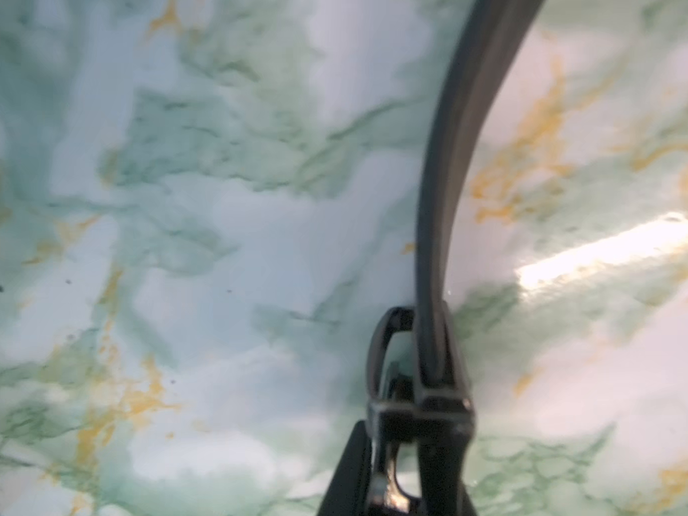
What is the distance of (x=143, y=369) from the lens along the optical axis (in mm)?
120

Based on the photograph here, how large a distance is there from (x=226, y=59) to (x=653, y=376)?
0.435 ft

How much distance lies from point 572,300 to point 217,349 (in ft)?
0.337

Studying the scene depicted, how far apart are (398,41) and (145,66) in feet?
0.196

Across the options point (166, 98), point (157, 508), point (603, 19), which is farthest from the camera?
point (157, 508)

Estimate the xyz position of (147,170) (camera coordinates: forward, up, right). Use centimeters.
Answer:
(9.4, 2.1, -5.0)

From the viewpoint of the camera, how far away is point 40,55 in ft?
0.295

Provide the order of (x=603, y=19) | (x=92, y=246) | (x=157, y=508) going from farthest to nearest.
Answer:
(x=157, y=508) → (x=92, y=246) → (x=603, y=19)

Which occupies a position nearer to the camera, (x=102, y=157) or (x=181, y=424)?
(x=102, y=157)

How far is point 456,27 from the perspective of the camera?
6.6 cm

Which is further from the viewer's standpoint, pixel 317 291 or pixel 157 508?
pixel 157 508

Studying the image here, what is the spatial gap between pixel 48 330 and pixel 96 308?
2.2cm

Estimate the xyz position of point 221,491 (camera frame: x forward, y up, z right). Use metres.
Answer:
(0.134, -0.081, -0.044)

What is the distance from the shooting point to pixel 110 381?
125 mm

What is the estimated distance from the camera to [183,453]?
0.428ft

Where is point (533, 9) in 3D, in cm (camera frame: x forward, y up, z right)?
(6.2, 4.7, 3.8)

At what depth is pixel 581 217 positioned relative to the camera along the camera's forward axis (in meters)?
0.073

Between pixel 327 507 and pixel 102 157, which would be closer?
pixel 327 507

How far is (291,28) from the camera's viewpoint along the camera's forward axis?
0.074m

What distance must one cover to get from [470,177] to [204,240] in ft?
0.236

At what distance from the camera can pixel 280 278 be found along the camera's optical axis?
97 millimetres

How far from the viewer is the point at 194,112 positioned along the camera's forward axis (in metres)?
0.086
